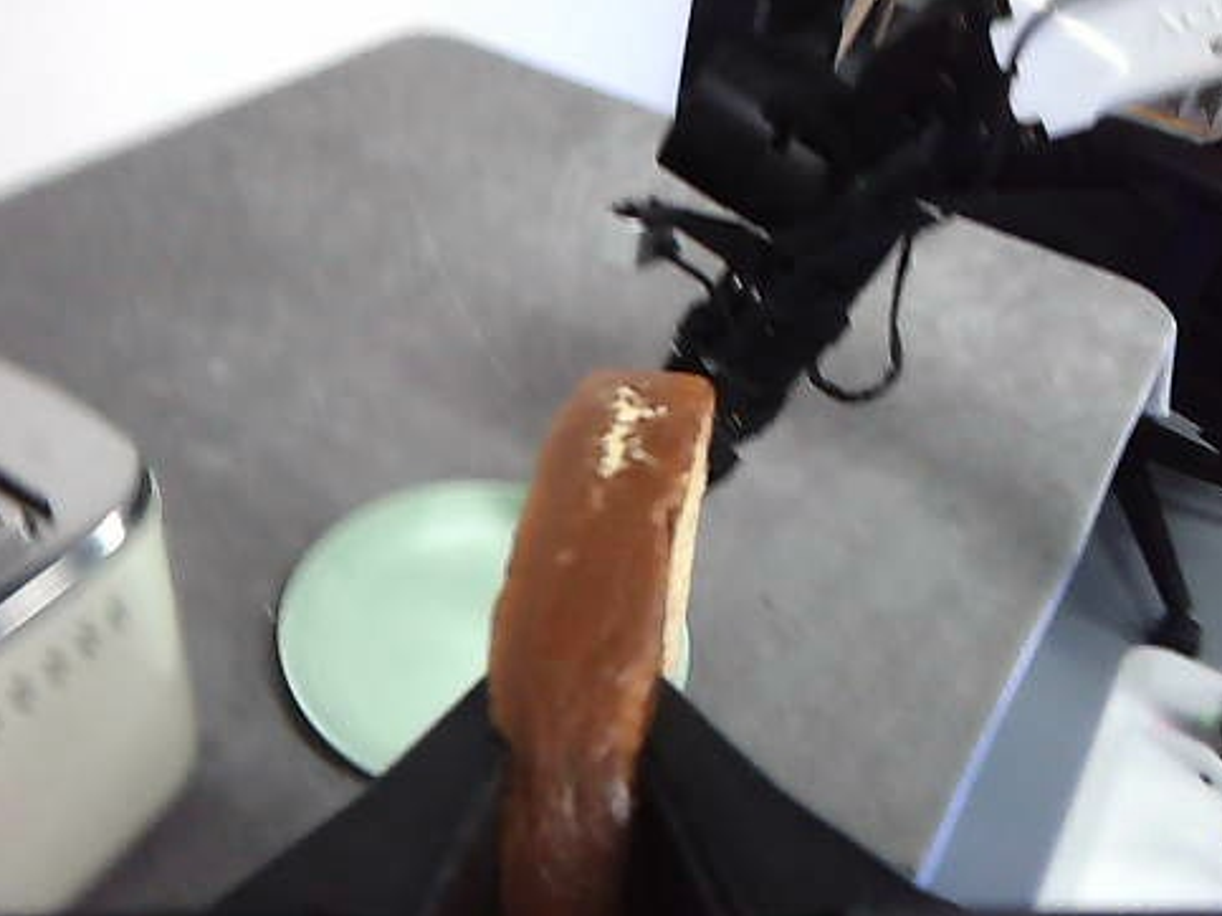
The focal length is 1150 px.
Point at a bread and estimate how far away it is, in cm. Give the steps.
Position in the image: (598, 573)
Edges: (492, 704), (648, 720)
Span in pixels = √((648 − 492)² + (720 − 704)²) = 157 px
Actual span ≈ 1.4 cm
Distance from the camera = focal length × actual span ÷ span in pixels = 1150 × 1.4 ÷ 157 = 10.3 cm
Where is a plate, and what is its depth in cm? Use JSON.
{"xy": [385, 603], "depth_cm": 58.9}
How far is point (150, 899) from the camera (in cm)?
46.8
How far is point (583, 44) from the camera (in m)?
1.523
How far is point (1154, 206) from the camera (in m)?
1.435
